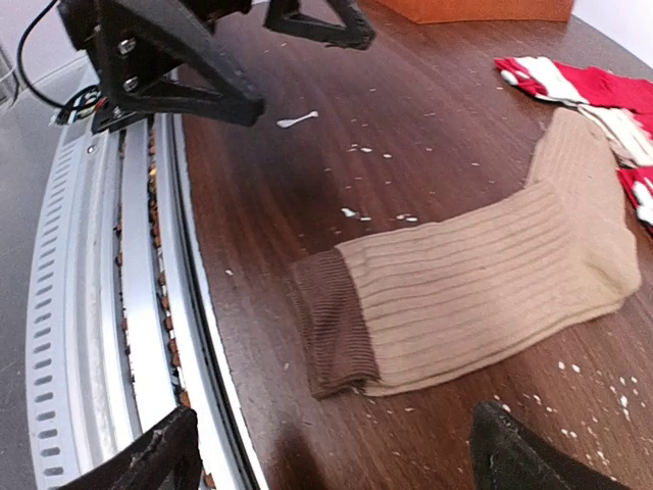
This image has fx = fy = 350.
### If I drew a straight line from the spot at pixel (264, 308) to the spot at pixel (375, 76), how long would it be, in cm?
Around 23.6 centimetres.

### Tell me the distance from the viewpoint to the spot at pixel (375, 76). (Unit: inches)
Around 11.6 inches.

